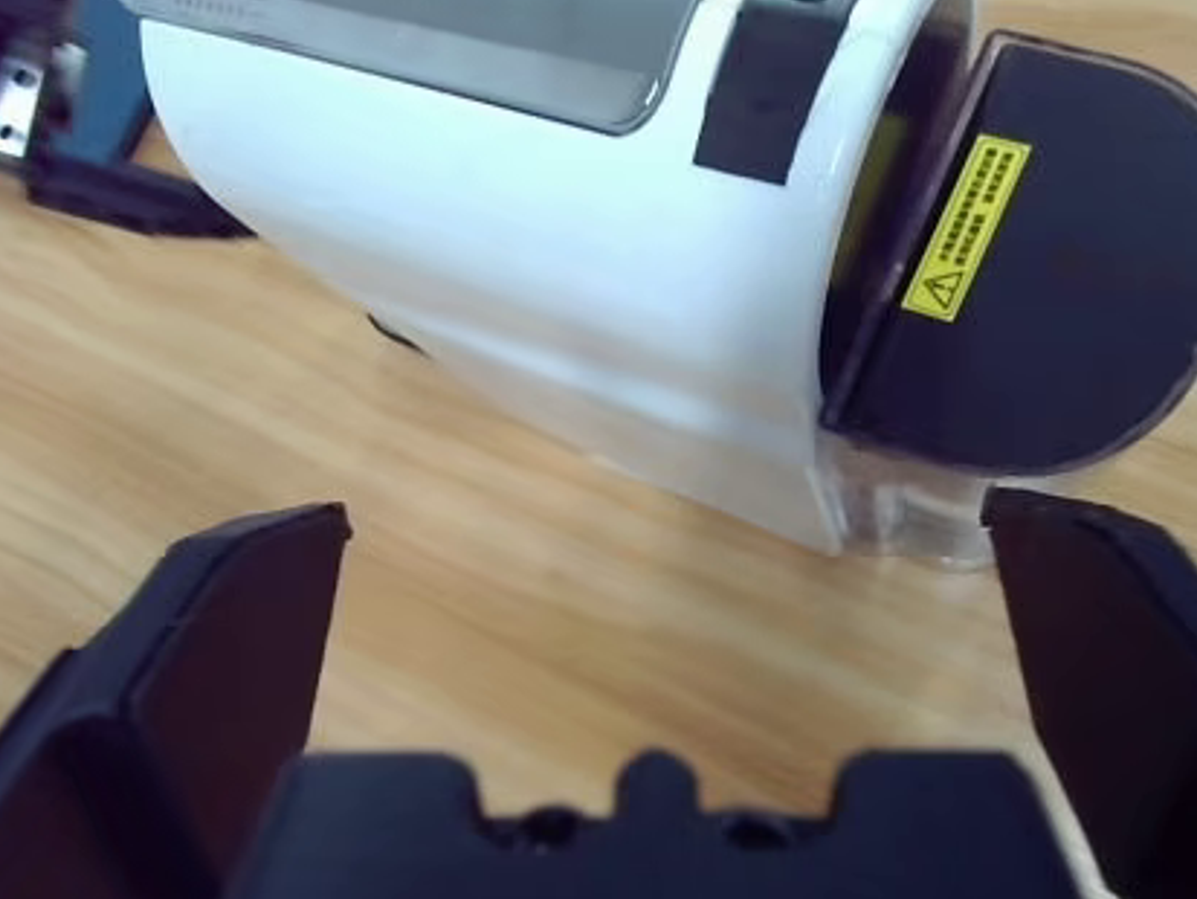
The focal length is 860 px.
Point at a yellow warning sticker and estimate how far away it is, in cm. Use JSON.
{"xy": [969, 227], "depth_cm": 19.9}
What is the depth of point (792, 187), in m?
0.16
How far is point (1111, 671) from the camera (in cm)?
9.1
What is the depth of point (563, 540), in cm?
39.3
